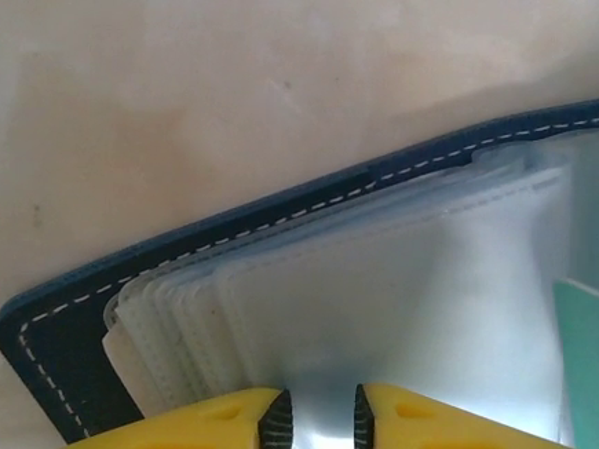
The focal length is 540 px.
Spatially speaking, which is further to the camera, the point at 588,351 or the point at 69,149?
the point at 588,351

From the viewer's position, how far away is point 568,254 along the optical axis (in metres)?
0.090

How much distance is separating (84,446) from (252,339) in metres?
0.027

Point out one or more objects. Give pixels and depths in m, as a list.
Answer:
- card holder [156,272]: 0.080 m

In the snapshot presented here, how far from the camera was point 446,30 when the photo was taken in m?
0.078

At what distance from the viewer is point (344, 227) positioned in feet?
0.262

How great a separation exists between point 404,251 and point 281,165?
0.074 ft

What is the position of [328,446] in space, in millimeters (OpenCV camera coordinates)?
(5, 40, 98)

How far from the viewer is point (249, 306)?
0.081m

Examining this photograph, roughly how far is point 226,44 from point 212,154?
1.5 cm

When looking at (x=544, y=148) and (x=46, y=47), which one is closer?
(x=46, y=47)

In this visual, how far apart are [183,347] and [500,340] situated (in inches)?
2.12

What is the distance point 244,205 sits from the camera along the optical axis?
0.081 metres

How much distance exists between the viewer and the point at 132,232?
7.7cm

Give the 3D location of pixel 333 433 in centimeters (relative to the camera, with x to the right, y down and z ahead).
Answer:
(0.6, 3.7, 9.7)

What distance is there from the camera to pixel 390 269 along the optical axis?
83mm

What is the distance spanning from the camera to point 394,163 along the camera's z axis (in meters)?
0.084
